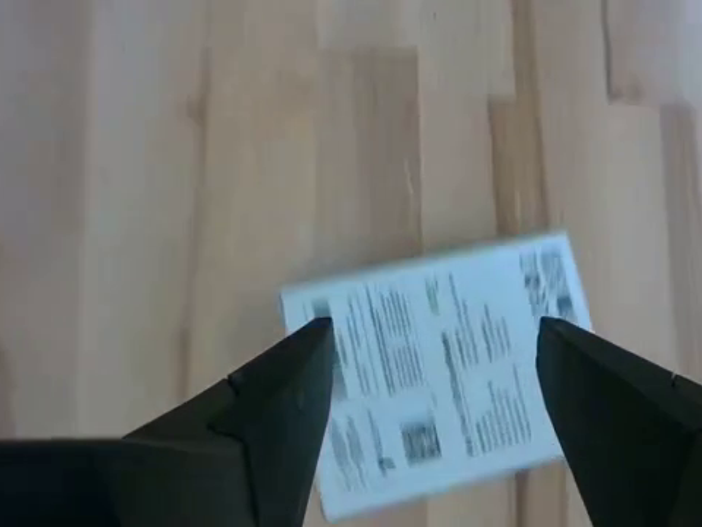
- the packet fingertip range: 7.6 centimetres.
